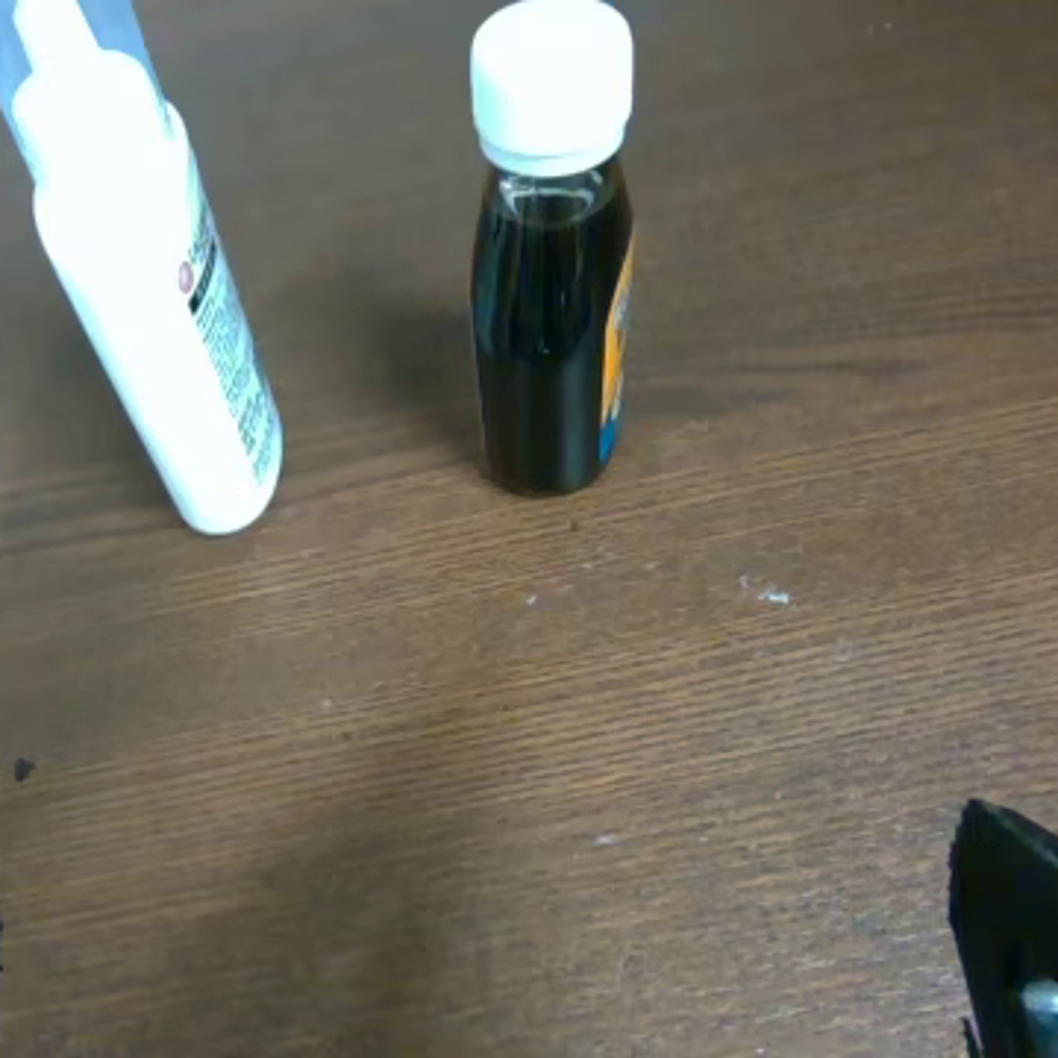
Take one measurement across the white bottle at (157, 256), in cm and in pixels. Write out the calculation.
Real size ≈ 3.4 cm
Endpoints: (66, 286), (217, 237)
Apparent size = √((217 − 66)² + (286 − 237)²) = 159 px
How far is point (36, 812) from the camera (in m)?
0.216
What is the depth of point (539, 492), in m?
0.250
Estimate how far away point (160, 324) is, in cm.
20.0
